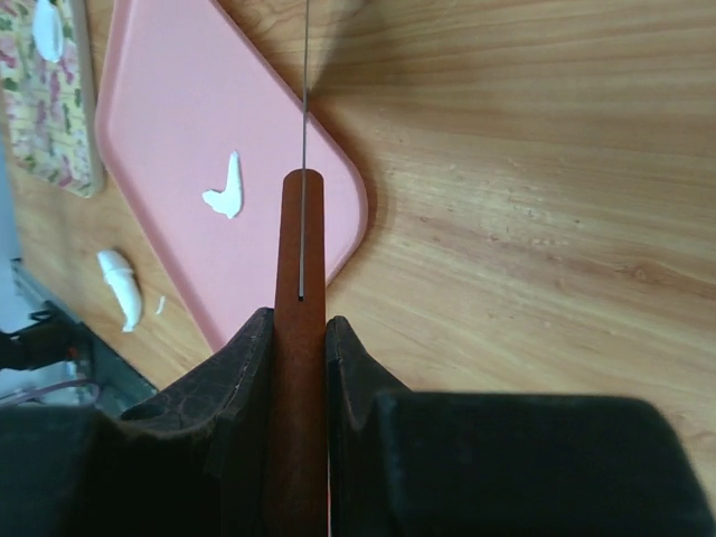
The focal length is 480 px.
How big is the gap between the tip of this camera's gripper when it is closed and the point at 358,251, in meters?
0.13

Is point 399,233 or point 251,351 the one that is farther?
point 399,233

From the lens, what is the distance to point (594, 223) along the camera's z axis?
0.637 feet

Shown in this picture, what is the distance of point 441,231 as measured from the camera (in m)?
0.24

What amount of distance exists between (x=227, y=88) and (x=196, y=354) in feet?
0.81

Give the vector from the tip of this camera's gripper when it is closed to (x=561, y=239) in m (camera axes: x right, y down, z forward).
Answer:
(0.100, -0.029, 0.055)

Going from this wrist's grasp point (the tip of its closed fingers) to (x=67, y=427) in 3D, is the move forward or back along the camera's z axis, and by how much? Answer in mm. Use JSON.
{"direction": "back", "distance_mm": 116}

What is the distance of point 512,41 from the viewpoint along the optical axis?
19.8cm

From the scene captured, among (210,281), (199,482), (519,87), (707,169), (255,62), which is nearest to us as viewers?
(199,482)

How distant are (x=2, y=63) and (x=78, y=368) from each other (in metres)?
0.46

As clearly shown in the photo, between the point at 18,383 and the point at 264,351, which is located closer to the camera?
the point at 264,351

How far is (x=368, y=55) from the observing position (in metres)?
0.24

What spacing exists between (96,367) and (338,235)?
54.8 cm

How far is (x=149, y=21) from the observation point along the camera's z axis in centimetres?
37.2

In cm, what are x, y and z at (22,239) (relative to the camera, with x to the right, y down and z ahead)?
(-59.6, -5.1, 80.6)

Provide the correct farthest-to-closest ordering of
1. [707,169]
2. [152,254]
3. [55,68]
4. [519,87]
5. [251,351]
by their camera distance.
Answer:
[55,68] → [152,254] → [519,87] → [707,169] → [251,351]

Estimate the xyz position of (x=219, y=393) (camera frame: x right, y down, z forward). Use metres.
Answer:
(-0.025, 0.022, 0.085)

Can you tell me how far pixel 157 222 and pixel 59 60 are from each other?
24.8cm

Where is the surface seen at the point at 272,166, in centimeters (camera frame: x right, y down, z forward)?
(-5.6, -6.7, 30.9)

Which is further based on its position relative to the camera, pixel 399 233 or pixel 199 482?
pixel 399 233

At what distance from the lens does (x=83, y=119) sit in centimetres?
50.2

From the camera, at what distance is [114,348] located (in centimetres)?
59.8

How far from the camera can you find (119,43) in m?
0.41

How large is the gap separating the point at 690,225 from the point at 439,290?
109 mm

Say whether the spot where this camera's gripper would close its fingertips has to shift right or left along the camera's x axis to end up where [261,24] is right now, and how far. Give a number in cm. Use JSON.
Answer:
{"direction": "left", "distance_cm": 4.3}

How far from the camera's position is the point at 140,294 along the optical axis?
0.50 metres

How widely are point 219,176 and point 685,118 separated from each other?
0.28 m
